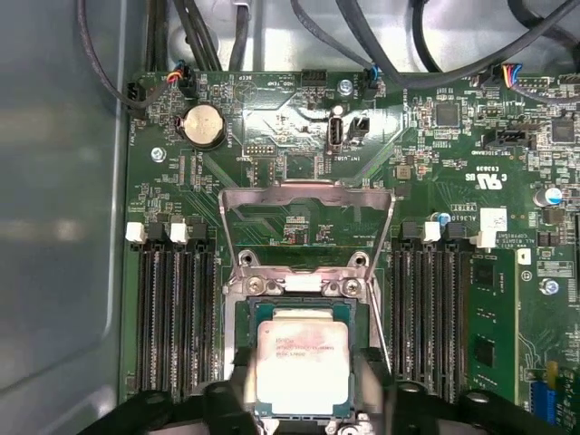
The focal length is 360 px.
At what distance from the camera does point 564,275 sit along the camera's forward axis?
0.573 ft

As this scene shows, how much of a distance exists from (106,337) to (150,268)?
38mm

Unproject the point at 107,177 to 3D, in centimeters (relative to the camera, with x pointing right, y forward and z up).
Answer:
(-8.6, 17.0, 2.1)

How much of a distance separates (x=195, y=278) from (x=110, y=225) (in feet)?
0.16

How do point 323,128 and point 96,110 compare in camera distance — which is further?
point 323,128

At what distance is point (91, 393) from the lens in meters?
0.16

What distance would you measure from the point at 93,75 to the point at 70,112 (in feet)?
0.09

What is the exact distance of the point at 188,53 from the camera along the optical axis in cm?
20.0

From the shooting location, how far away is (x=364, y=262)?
177 millimetres

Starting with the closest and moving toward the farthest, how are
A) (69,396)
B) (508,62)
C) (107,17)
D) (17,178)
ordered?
1. (17,178)
2. (69,396)
3. (107,17)
4. (508,62)

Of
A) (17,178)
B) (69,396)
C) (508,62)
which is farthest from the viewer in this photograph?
(508,62)

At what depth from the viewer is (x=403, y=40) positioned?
197 millimetres

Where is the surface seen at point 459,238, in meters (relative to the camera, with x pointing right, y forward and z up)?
(0.076, 0.160, -0.008)

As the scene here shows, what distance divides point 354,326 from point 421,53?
0.475ft

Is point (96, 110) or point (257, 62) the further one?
point (257, 62)

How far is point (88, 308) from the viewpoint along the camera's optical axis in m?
0.16

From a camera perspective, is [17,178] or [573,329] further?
[573,329]

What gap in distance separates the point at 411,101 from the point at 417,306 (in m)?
0.10

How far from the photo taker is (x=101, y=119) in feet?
0.54

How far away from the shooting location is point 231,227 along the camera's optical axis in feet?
0.59

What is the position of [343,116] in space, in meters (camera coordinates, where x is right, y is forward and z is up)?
(0.028, 0.182, 0.053)

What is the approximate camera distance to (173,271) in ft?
0.58

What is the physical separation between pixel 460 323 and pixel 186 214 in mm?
144
